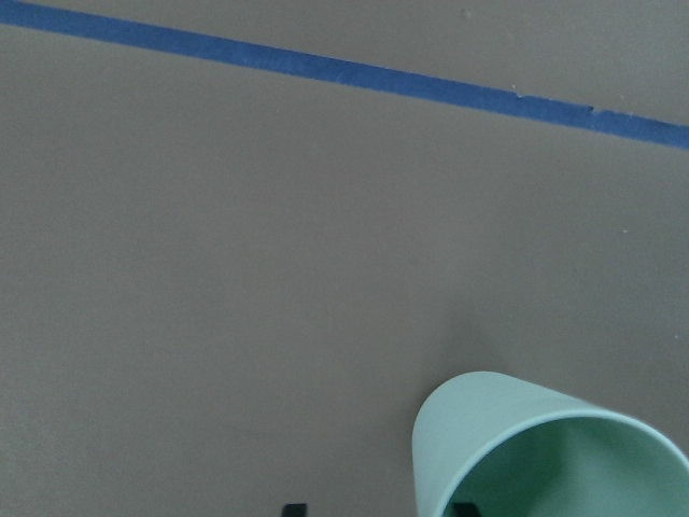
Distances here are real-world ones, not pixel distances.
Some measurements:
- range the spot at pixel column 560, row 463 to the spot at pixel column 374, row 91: 16.3 centimeters
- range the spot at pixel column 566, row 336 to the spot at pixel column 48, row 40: 24.1 centimeters
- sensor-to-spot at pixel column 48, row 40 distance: 19.8 centimeters
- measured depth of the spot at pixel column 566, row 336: 20.8 centimeters
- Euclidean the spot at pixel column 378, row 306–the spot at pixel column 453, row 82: 9.6 centimeters
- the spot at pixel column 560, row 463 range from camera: 19.2 centimeters
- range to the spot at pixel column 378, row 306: 20.6 centimeters
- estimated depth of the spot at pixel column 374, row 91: 20.3 centimeters
